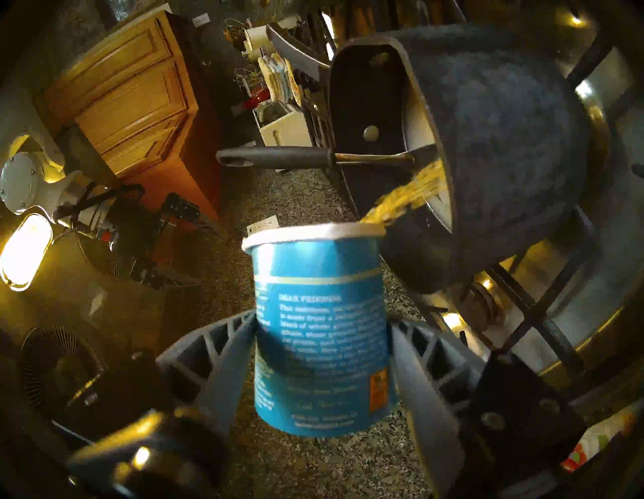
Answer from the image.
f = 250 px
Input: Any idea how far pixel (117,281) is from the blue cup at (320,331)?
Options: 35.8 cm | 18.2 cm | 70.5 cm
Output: 70.5 cm
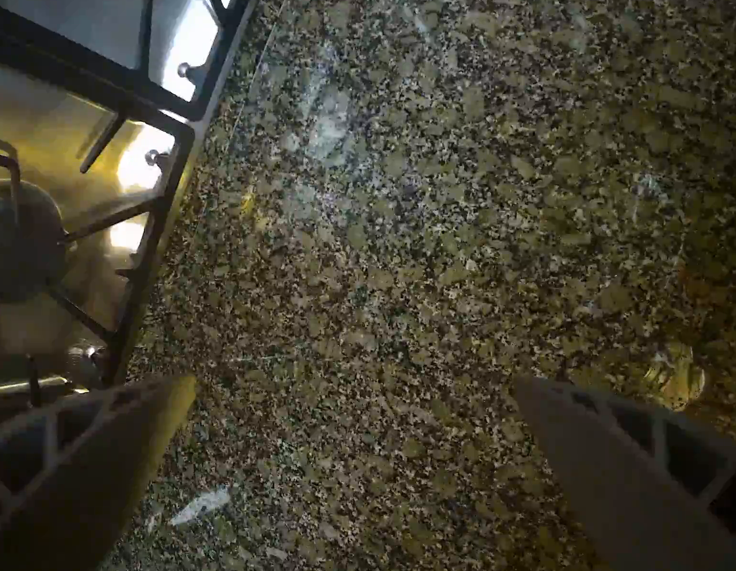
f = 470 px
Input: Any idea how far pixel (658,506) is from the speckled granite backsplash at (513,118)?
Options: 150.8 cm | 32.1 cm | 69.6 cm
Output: 32.1 cm
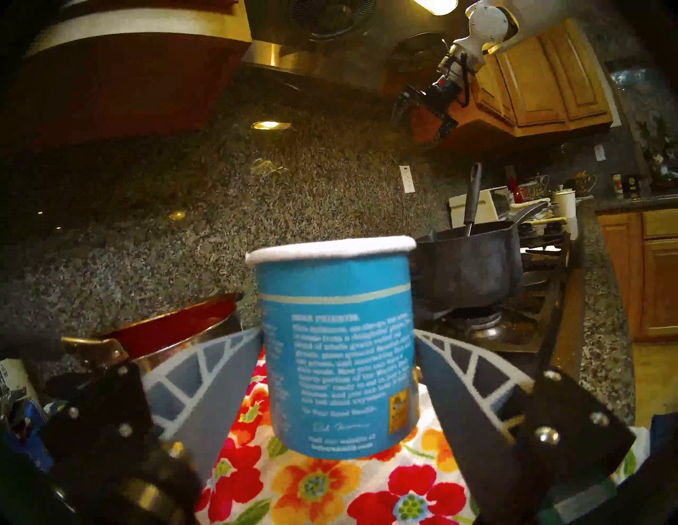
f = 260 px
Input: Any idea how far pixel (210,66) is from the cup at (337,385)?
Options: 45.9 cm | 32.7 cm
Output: 45.9 cm
